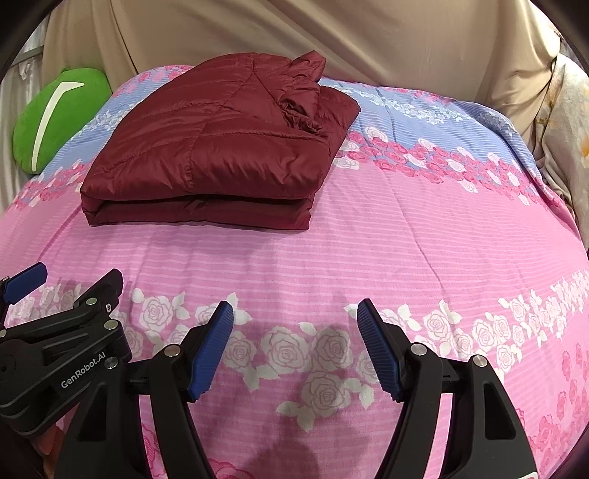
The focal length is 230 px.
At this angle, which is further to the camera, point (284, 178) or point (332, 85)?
point (332, 85)

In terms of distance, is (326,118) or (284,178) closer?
(284,178)

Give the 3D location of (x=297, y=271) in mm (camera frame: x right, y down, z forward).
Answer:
(2, 16, 150)

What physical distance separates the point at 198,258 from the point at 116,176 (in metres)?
0.09

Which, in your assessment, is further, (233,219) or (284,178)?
(233,219)

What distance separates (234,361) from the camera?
0.11 metres

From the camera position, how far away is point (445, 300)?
141 millimetres

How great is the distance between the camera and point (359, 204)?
206 millimetres

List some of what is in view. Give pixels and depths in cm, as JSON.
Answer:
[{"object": "jacket", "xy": [221, 155], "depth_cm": 12.5}]

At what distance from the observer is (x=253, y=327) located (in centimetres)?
12.2

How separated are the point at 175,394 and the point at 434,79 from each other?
0.73 metres

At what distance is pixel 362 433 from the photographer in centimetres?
8.7

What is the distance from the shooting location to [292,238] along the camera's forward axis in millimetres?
169

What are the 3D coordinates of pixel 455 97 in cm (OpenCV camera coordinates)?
(46.7, -43.6, 42.3)

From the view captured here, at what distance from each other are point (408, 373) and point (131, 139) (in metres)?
0.23

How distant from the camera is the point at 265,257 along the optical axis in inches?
6.07

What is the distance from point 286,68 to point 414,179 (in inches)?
8.04

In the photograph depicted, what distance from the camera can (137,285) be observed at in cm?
12.8
